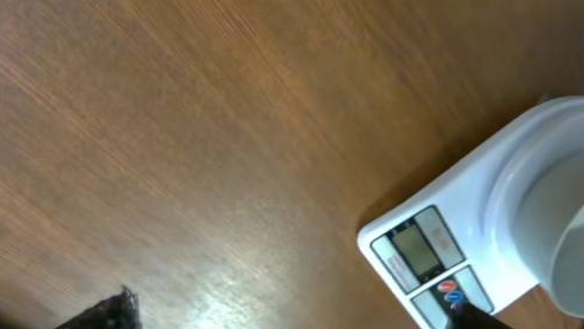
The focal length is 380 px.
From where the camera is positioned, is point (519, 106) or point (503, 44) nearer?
point (503, 44)

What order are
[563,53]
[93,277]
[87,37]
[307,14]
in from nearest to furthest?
[87,37] < [307,14] < [93,277] < [563,53]

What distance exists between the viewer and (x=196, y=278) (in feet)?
0.889

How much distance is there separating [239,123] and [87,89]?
0.282ft

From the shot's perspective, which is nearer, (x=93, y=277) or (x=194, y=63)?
(x=194, y=63)

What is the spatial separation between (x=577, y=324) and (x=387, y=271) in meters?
0.279

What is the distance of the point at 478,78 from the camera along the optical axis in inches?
10.59

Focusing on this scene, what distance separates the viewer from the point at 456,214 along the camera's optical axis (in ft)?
0.907

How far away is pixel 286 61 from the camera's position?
23.4cm

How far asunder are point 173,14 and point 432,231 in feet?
0.736

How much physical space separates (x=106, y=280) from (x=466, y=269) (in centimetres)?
27.1

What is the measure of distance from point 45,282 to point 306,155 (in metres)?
0.190

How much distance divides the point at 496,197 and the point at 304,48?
0.555 ft

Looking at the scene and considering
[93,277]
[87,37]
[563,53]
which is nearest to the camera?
[87,37]

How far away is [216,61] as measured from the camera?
0.225 meters

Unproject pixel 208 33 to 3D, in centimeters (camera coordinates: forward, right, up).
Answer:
(21.9, -4.7, 7.3)

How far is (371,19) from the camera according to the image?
23.7cm

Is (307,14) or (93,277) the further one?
(93,277)

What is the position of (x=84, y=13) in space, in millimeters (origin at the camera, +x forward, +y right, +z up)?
(202, -107, 78)

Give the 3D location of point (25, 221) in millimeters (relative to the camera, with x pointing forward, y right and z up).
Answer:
(230, -161, -34)

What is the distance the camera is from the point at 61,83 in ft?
0.690

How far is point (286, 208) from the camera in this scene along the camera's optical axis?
26.9 cm

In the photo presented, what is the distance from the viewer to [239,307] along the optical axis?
0.288 meters
